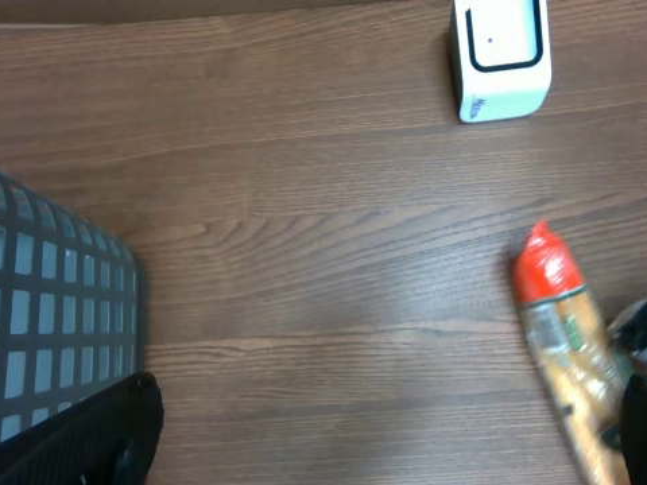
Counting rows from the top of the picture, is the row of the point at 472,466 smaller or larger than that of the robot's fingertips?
Larger
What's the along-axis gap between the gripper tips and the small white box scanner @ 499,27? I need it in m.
Roughly 0.405m
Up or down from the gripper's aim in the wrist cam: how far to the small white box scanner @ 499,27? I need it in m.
0.075m up
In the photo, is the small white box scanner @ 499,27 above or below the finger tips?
Above
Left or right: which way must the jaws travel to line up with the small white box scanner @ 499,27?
Right
